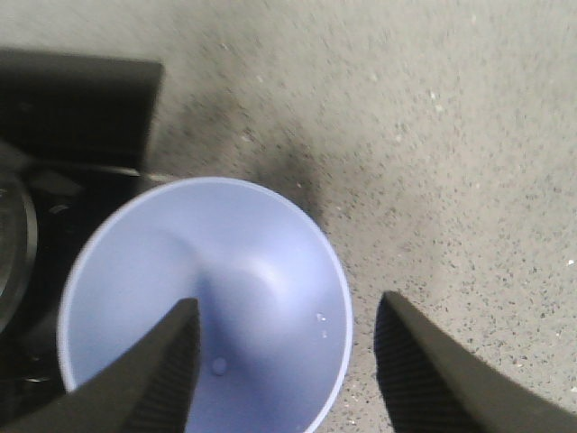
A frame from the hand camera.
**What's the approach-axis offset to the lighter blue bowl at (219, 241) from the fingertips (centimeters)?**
around 16.0 cm

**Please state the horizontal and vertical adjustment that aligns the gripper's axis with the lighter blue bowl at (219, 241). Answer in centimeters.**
4.5 cm to the left, then 4.9 cm down

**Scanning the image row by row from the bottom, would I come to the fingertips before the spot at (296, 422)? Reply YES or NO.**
NO

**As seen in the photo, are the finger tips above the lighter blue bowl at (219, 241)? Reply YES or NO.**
NO

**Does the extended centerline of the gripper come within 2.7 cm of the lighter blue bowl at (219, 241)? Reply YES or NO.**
NO

